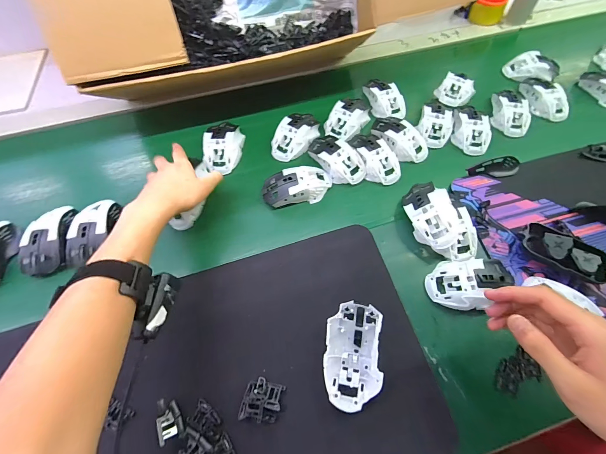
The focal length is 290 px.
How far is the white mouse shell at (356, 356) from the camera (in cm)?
36.2
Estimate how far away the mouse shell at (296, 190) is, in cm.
49.4
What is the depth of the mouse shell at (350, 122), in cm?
57.5
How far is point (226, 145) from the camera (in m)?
0.525
